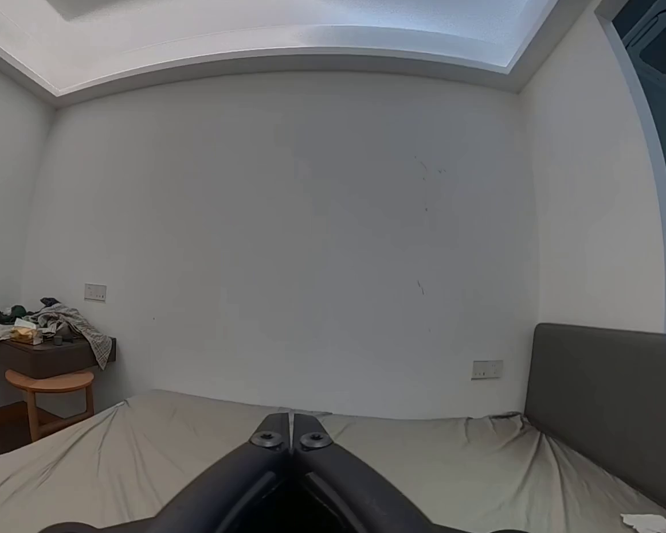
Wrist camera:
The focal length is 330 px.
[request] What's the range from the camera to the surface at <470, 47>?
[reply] 163.0 cm
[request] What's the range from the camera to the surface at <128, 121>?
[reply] 169.0 cm
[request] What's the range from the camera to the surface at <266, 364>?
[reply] 152.3 cm
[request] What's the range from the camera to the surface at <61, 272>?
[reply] 158.6 cm
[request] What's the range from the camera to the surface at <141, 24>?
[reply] 155.5 cm
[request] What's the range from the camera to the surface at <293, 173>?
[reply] 162.9 cm
